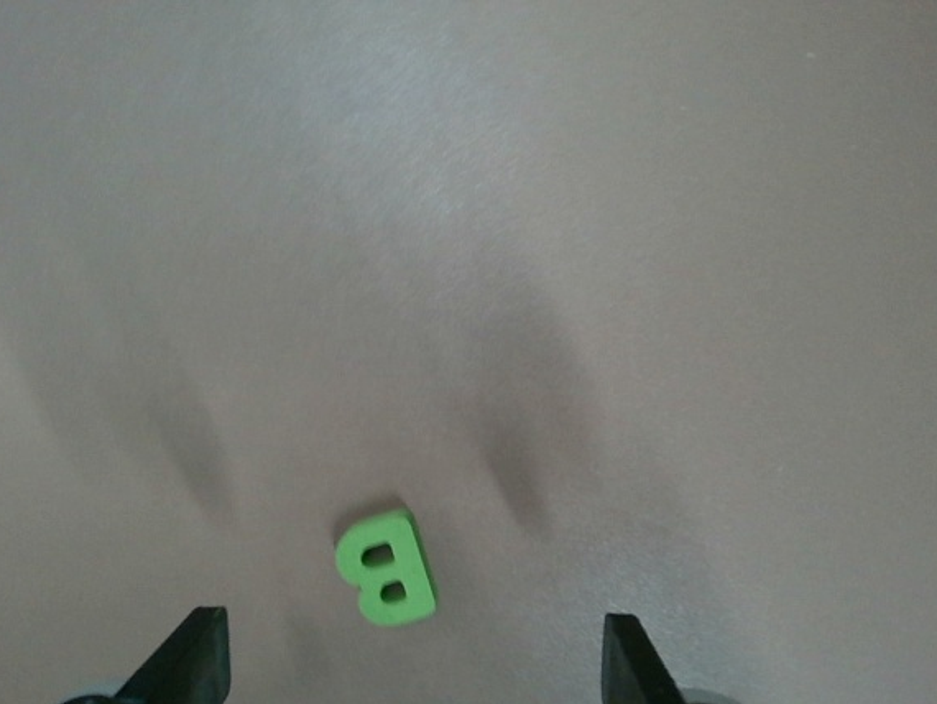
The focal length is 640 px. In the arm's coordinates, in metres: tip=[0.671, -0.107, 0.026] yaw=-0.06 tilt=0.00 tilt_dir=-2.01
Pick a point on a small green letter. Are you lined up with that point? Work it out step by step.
Small green letter: pixel (380, 560)
Going straight down, the gripper lands at: (422, 604)
Gap right in the picture ~ -0.012 m
Gap up in the picture ~ 0.013 m
Picture right, in the arm's axes = (cos(yaw), sin(yaw)) = (cos(-0.06), sin(-0.06)) = (0.998, -0.060)
Picture up, in the arm's axes = (-sin(yaw), cos(yaw)) = (0.060, 0.998)
Move = gap right * picture right + gap up * picture up = -0.012 * (0.998, -0.060) + 0.013 * (0.060, 0.998) = (-0.011, 0.014) m
Goal = tip + move = (0.671, -0.107) + (-0.011, 0.014) = (0.660, -0.093) m
Length of the move = sqrt((-0.011)**2 + 0.014**2) = 0.018 m
Lined up (within 0.02 m)? 0.018 < 0.02, so yes
